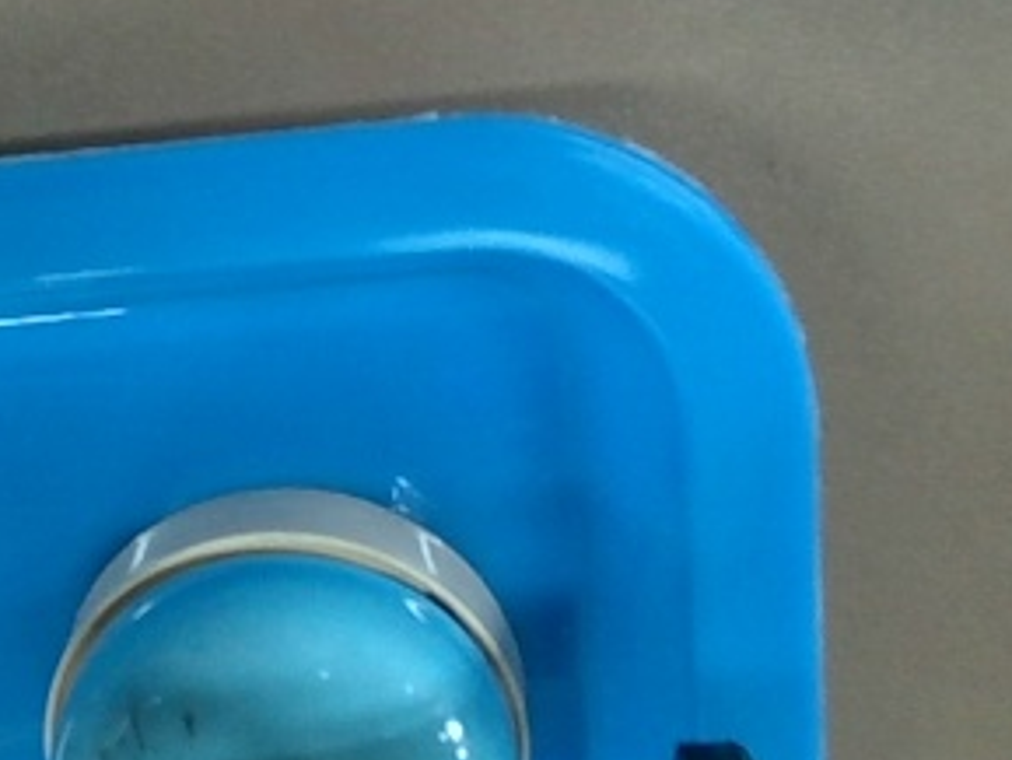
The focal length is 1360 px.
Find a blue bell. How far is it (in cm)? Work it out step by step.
Position in the image: (281, 747)
Edge pixels: (47, 754), (527, 754)
Span in pixels = 527 - 47 = 480 px
True span ≈ 5.8 cm
Depth = focal length · true span / span in pixels = 1360 · 5.8 / 480 = 16.4 cm
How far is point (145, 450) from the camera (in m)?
0.181
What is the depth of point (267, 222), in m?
0.142
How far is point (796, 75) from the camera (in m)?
0.167
